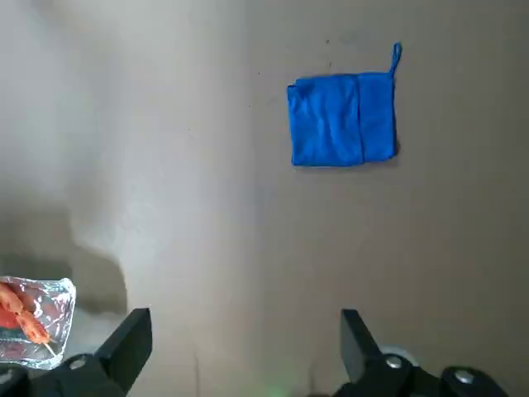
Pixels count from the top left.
range to the bright blue cloth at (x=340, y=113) from gripper tips	17.3 inches
